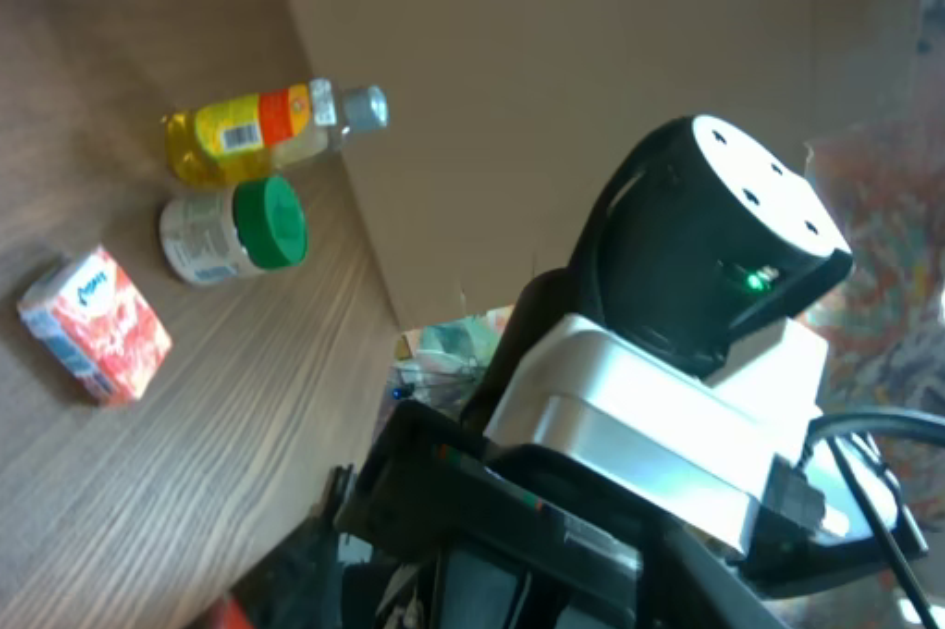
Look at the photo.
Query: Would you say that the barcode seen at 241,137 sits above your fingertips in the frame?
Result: Yes.
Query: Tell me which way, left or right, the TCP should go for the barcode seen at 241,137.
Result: It's left for the barcode seen at 241,137.
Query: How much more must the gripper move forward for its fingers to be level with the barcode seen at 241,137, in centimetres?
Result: 38.8 cm.
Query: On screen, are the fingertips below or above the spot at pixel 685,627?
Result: In the picture, the fingertips are above the spot at pixel 685,627.
